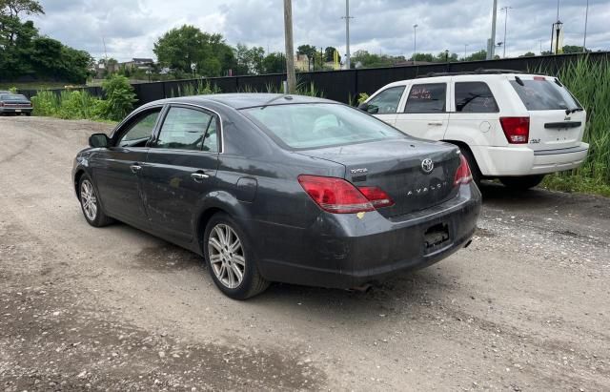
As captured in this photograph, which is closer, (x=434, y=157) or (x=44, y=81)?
(x=434, y=157)

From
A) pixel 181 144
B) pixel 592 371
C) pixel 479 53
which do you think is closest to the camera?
pixel 592 371

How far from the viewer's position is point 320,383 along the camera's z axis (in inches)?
117

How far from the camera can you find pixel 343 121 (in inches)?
179

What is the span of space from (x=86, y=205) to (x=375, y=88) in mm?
8525

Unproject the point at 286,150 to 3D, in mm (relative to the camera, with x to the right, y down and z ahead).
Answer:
(-133, -328, 3736)

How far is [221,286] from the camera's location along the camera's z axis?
4.23m

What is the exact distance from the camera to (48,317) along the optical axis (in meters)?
3.91

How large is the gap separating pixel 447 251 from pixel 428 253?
0.73 ft

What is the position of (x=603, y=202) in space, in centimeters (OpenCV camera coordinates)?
(410, 9, 716)

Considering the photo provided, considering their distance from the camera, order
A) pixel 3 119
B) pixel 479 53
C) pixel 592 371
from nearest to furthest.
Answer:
pixel 592 371 → pixel 3 119 → pixel 479 53

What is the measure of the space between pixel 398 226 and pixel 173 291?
204 centimetres

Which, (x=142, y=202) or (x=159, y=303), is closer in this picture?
(x=159, y=303)

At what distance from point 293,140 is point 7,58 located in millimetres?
82272

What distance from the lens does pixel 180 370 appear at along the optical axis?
3158 mm

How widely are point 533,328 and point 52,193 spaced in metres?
7.63

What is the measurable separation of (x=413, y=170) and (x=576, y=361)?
155 cm

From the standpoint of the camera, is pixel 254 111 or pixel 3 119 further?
pixel 3 119

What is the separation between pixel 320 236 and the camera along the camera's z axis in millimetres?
3342

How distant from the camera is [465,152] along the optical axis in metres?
7.14

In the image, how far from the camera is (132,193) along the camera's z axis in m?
5.20

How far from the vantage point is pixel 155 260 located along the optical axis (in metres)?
5.11

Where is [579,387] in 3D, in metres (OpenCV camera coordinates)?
(1.53, 1.07, 2.91)
